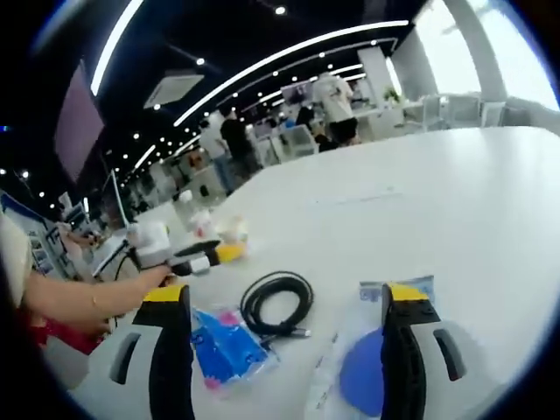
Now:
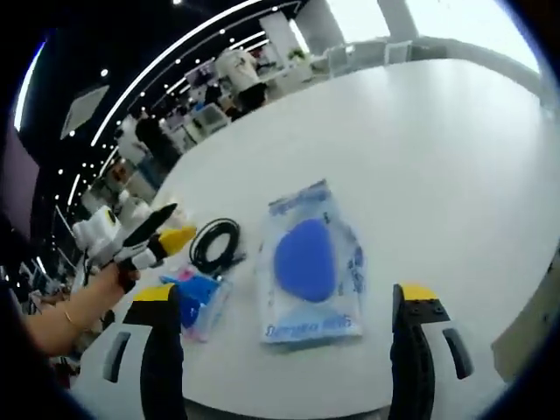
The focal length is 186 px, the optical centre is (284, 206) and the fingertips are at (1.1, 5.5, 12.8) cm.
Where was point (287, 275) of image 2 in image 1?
[353, 383]
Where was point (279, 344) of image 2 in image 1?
out of view
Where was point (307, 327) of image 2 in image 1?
out of view
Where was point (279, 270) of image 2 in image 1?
[344, 374]
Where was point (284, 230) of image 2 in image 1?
[369, 325]
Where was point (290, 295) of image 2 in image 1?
[346, 404]
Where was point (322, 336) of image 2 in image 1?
out of view
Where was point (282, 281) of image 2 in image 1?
[342, 387]
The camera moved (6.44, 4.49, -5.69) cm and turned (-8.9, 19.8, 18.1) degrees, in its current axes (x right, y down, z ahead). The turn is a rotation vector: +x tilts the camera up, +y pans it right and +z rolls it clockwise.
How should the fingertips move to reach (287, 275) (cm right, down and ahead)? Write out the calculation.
In image 1: (353, 383)
Lens distortion: too large to triangulate
Depth ≈ 20.9 cm
Right of the camera ≈ 0.4 cm
Down from the camera ≈ 8.1 cm
From the fingertips = (right, down, depth) − fingertips = (0.4, 8.1, 20.9) − (1.1, 5.5, 12.8) = (-0.7, 2.6, 8.1) cm
Would closing now pinch that exact spot? no
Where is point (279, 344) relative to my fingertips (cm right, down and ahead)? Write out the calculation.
In image 1: out of view, so can't triangulate
Depth ≈ 16.3 cm
Right of the camera ≈ -0.5 cm
Down from the camera ≈ 15.2 cm
From the fingertips = (right, down, depth) − fingertips = (-0.5, 15.2, 16.3) − (1.1, 5.5, 12.8) = (-1.6, 9.7, 3.5) cm
Would closing now pinch that exact spot? no
